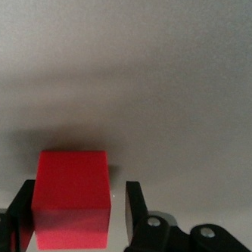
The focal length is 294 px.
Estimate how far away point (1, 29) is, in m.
0.12
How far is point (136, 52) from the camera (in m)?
0.12
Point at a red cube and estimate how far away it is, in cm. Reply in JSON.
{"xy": [72, 197], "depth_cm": 12.8}
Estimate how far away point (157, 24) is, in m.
0.12
